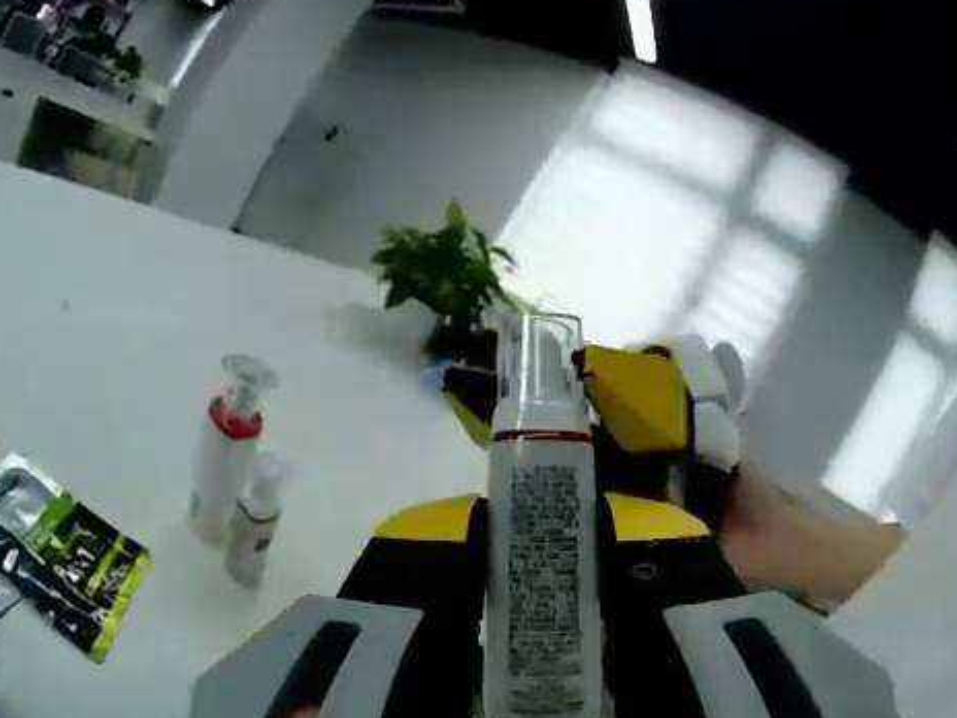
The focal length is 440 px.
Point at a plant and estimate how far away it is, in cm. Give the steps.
Position in the image: (446, 267)
Edge pixels: (425, 232), (469, 328)
Size in pixels = √((469 − 425)² + (328 − 232)²) = 106 px
Actual size ≈ 27.3 cm
Depth = focal length × actual size ÷ size in pixels = 440 × 27.3 ÷ 106 = 113.3 cm
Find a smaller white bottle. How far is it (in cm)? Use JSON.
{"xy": [258, 510], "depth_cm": 23.4}
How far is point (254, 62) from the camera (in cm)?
192.0
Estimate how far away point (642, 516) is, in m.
0.092
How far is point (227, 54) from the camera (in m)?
1.736
